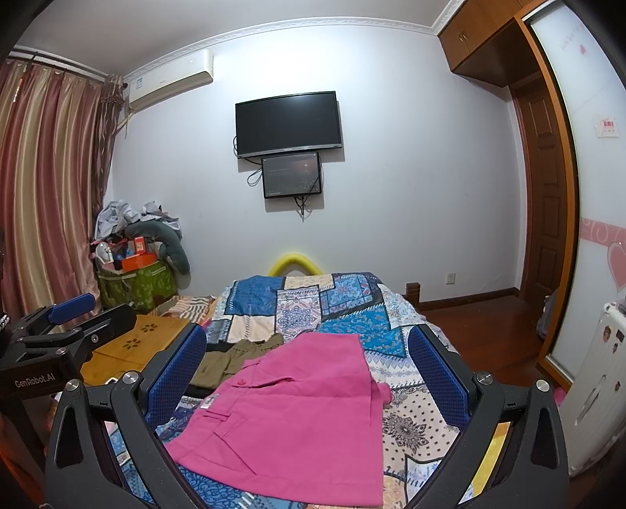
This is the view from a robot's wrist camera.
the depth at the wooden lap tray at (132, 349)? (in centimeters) ~68.8 centimeters
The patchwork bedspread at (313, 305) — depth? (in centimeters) ~91.0 centimeters
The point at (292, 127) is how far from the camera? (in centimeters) ~148.3 centimeters
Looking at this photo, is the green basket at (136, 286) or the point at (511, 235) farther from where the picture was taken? the point at (511, 235)
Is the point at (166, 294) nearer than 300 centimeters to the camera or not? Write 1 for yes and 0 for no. 1
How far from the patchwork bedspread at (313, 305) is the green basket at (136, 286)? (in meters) ~1.311 meters
